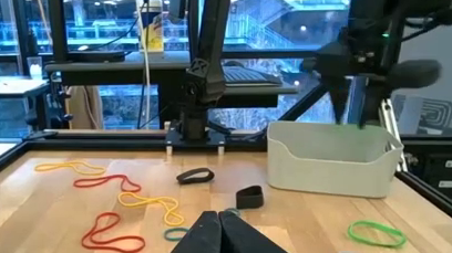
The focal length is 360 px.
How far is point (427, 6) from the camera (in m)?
0.443
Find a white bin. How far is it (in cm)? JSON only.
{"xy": [329, 164], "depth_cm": 53.2}
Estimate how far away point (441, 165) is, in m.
0.726
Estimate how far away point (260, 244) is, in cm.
8.1
